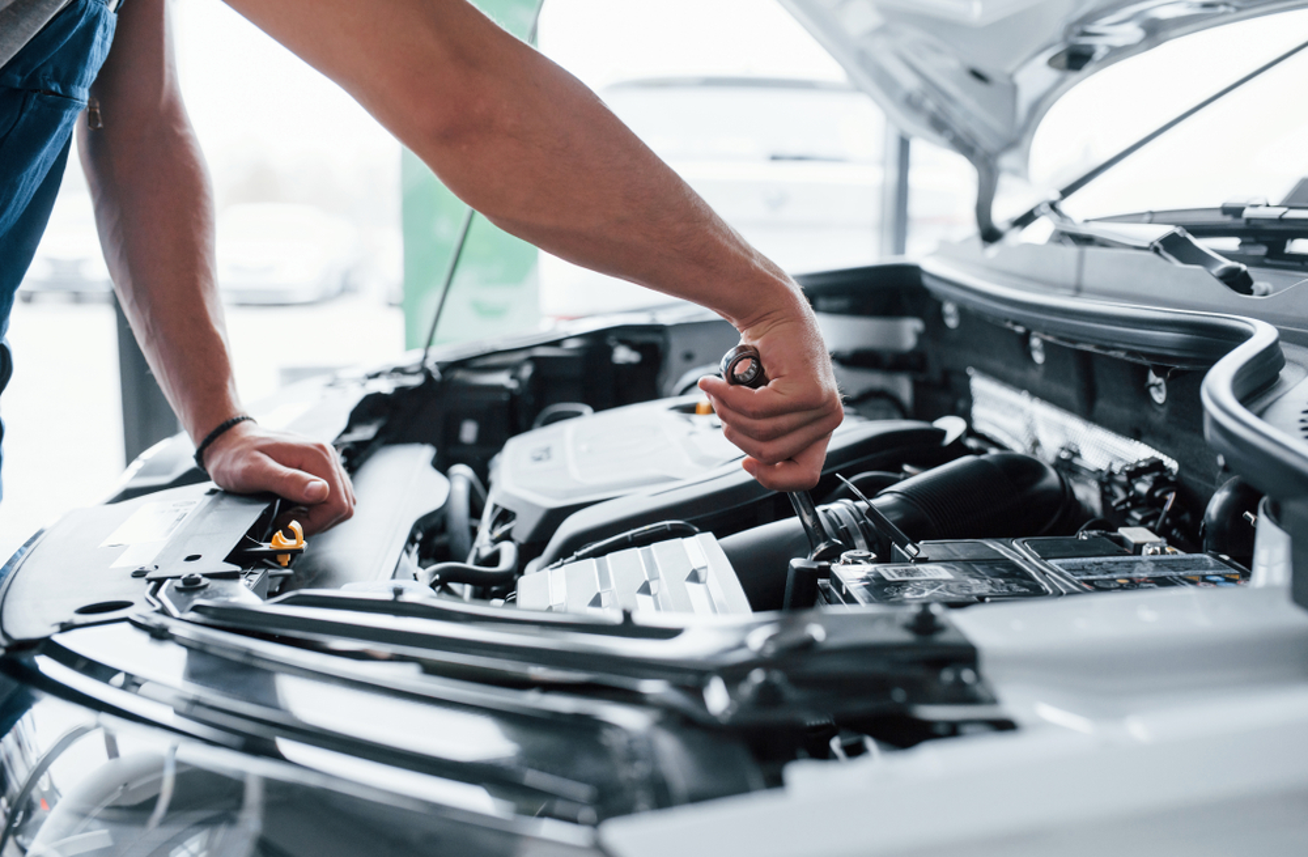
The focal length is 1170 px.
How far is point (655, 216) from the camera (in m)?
0.918
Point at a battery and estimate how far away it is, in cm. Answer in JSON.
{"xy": [941, 577], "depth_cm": 92.2}
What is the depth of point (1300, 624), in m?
0.688
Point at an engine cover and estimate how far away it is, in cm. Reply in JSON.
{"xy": [602, 461], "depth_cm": 135.8}
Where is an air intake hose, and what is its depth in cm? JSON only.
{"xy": [920, 516], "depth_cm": 114.3}
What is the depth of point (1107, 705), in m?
0.652
